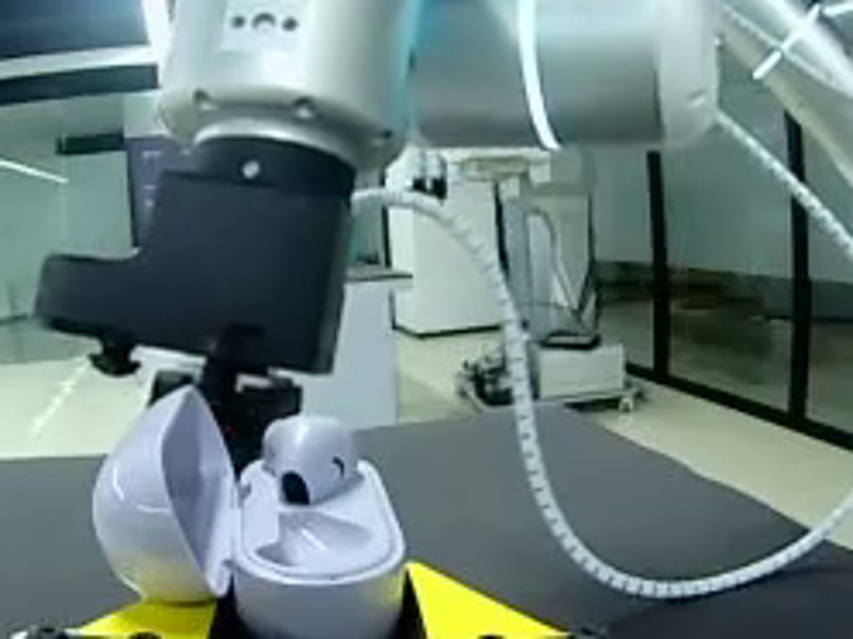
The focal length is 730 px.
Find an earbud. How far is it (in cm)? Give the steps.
Position in the image: (311, 458)
Edge pixels: (263, 460), (355, 460)
Size in pixels = 355 - 263 = 92 px
Physical size ≈ 1.6 cm
Distance from the camera = focal length × physical size / size in pixels = 730 × 1.6 / 92 = 12.7 cm
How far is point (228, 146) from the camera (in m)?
0.247
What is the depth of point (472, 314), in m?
4.676
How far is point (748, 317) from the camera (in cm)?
286.5
